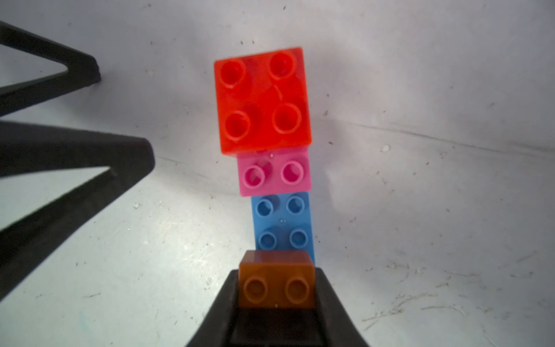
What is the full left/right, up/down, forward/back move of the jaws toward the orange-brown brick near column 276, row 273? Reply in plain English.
To get to the orange-brown brick near column 276, row 273: 0.0 inches to the right, 0.7 inches up and 0.4 inches back.
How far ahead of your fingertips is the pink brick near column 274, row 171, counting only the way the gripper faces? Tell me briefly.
0.5 inches ahead.
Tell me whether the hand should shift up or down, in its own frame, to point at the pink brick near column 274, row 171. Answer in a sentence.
To aim directly at the pink brick near column 274, row 171, the end effector must shift, in its own frame, up.
